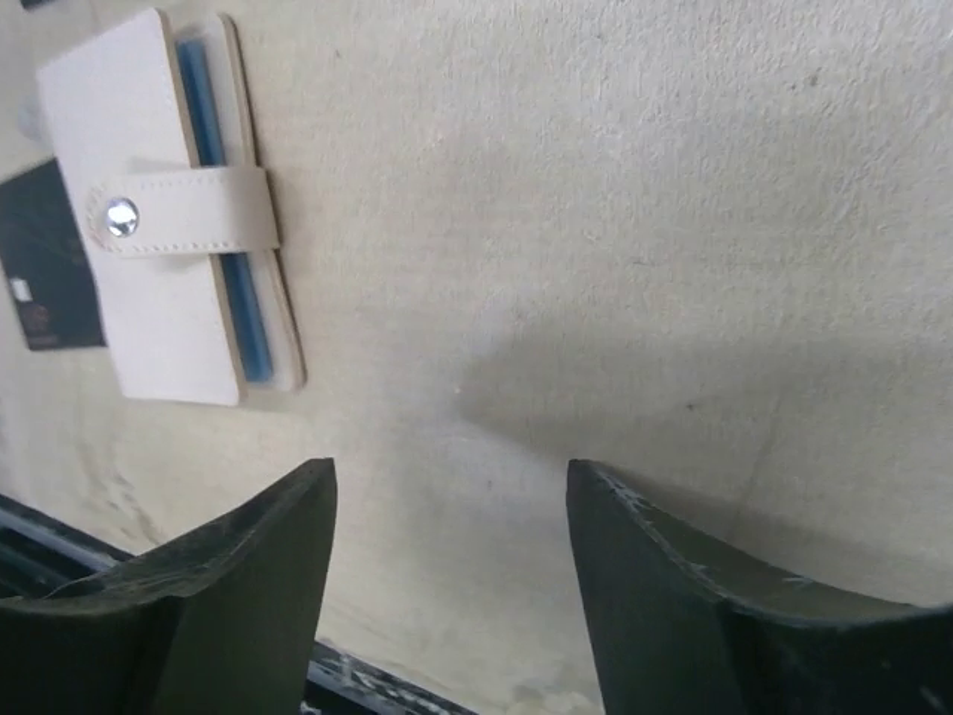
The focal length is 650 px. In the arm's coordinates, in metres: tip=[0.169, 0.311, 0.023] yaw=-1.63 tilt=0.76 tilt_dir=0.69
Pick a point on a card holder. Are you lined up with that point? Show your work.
Card holder: pixel (171, 215)
Spot straight below the gripper: (493, 451)
Error right in the image: about -0.078 m
Error up in the image: about 0.058 m
Image right, in the arm's axes = (cos(yaw), sin(yaw)) = (cos(-1.63), sin(-1.63)) = (-0.059, -0.998)
Image up, in the arm's axes = (-sin(yaw), cos(yaw)) = (0.998, -0.059)
Move = error right * image right + error up * image up = -0.078 * (-0.059, -0.998) + 0.058 * (0.998, -0.059) = (0.062, 0.074) m
New position = tip + move = (0.169, 0.311) + (0.062, 0.074) = (0.231, 0.385) m
Distance to move = sqrt(0.062^2 + 0.074^2) = 0.097 m
Lined up (within 0.02 m)? 0.097 >= 0.02, so no
